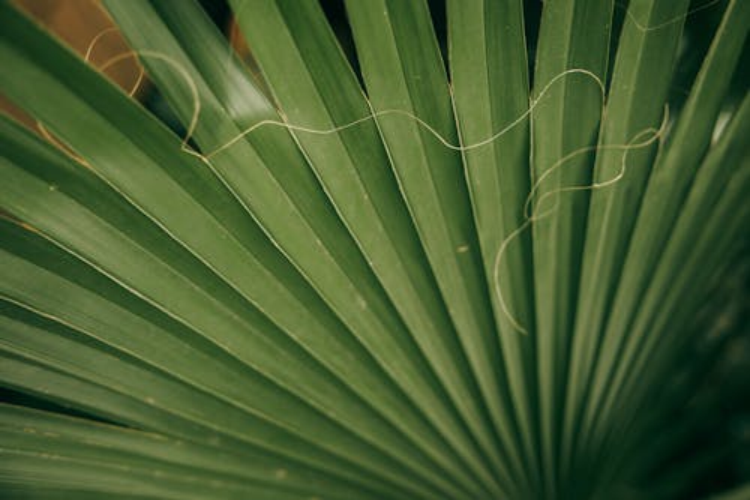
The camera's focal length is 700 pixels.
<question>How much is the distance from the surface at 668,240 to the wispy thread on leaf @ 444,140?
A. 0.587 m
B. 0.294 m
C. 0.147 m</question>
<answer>C</answer>
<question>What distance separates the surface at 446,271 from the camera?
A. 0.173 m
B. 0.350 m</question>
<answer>B</answer>
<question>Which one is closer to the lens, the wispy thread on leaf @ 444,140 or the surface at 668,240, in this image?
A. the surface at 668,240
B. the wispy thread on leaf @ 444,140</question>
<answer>B</answer>
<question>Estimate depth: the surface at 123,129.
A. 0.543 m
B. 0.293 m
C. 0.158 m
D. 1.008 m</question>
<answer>B</answer>
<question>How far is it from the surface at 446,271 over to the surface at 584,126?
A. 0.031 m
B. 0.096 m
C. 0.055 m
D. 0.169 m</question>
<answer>B</answer>
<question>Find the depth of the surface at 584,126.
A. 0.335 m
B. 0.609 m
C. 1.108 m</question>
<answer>A</answer>
